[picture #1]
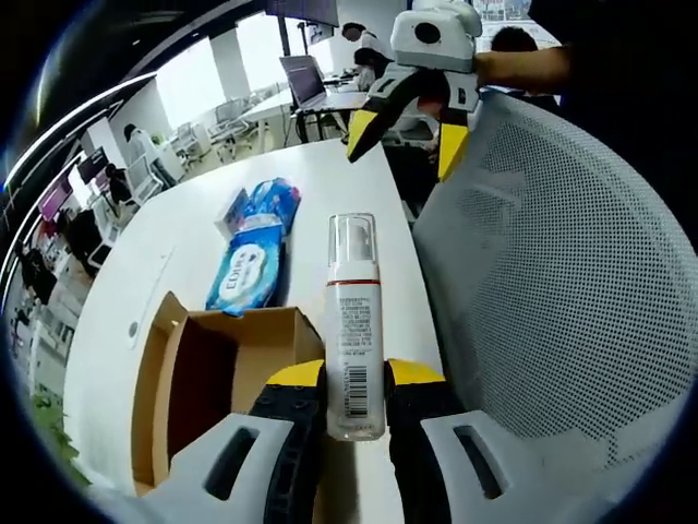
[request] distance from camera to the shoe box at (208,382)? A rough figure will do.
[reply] Around 0.21 metres
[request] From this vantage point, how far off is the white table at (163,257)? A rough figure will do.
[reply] Around 0.45 metres
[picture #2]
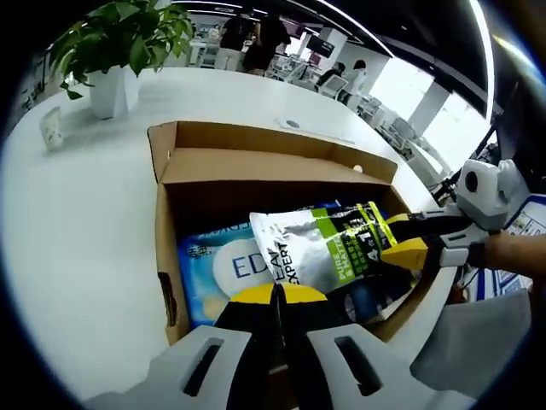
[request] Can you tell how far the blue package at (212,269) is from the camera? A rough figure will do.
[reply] Around 0.14 metres
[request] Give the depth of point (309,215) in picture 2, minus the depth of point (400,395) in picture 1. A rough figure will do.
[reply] 0.09 metres
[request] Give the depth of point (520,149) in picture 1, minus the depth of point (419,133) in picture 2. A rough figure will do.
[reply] -3.27 metres
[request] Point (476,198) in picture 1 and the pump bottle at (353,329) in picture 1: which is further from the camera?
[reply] Point (476,198) in picture 1
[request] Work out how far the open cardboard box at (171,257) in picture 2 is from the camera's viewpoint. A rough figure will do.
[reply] Around 0.09 metres
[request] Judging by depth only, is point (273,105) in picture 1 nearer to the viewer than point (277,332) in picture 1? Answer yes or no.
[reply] No
